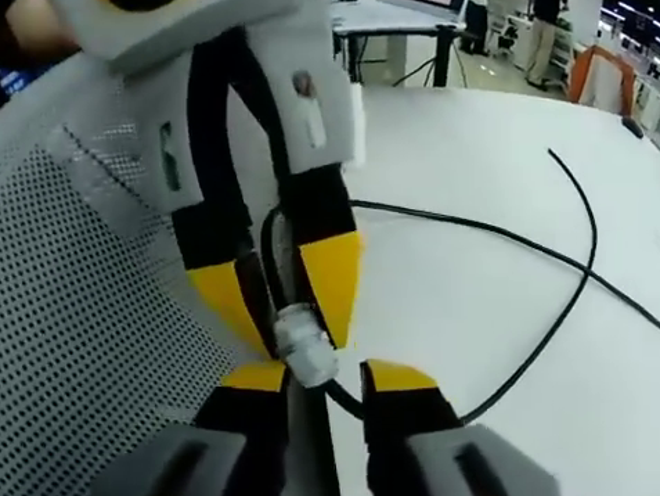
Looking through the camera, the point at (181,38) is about 6.6 cm away.
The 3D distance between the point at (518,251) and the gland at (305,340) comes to 26.0 cm.
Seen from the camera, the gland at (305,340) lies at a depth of 10.1 cm.
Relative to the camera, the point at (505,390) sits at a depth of 18.1 cm.
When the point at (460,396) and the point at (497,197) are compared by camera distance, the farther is the point at (497,197).
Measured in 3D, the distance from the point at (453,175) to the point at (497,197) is 6.2 cm.
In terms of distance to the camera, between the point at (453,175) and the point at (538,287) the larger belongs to the point at (453,175).
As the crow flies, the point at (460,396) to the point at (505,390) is 4.1 cm.
